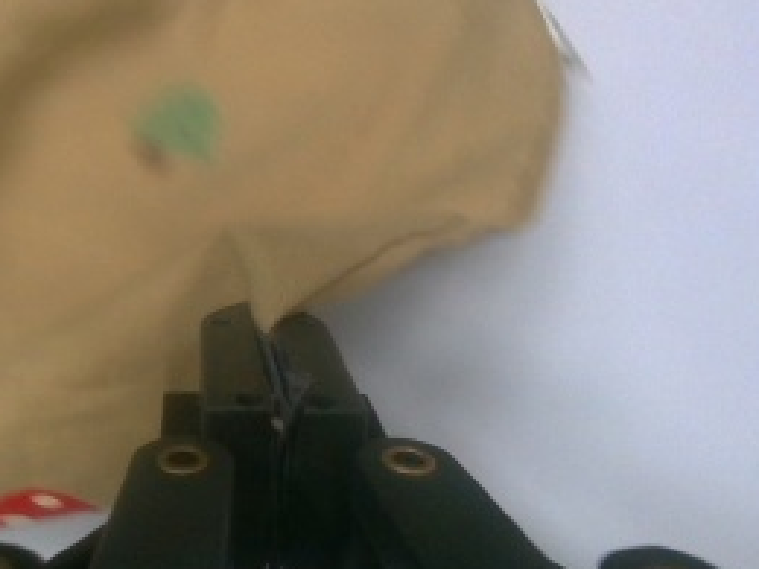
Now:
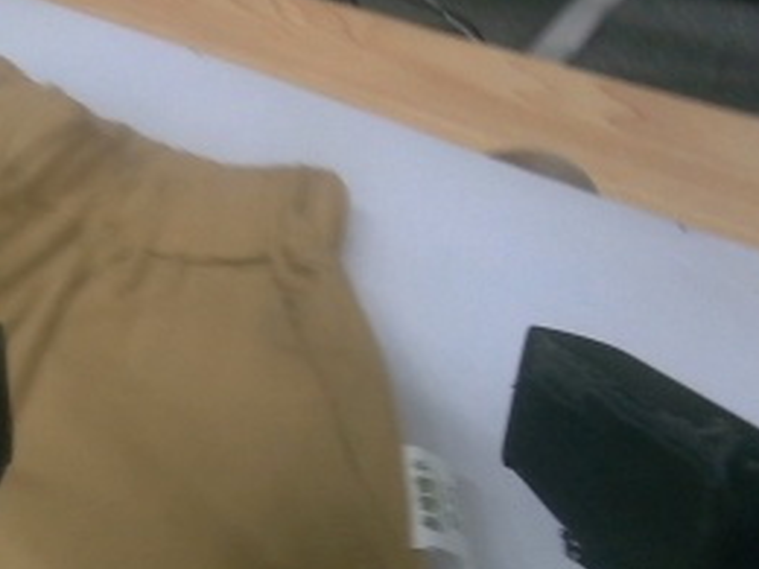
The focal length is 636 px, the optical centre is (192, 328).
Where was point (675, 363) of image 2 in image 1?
out of view
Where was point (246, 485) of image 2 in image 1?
[412, 40]
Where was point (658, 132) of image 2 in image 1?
out of view
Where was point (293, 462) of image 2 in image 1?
[447, 21]
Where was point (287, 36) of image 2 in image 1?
out of view
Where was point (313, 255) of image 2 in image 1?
out of view
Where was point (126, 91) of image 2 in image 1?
out of view
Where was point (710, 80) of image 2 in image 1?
out of view
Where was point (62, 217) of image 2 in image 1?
out of view
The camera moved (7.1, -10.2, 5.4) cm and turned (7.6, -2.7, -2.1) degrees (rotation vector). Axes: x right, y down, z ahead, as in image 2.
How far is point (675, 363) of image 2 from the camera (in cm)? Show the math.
Same point in image 1: out of view, so can't triangulate
Depth by eye ≈ 17.6 cm
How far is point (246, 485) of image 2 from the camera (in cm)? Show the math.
Same point in image 1: (412, 40)
Lens distortion: small
Corrected for the turn = (412, 40) rotated by (-7.6, 2.7, 2.1) degrees = (443, 141)
Parallax in y = 141 - 485 = -344 px
Pixels from centre = 141 - 328 = -187 px
Depth = (focal length * move down - pixels from centre * move ahead) / parallax = (636 * (-10.2) - (-187) * 5.4) / (-344) = (-6487.2 - (-1009.8)) / (-344) = -5477.4 / (-344) = 15.9 cm
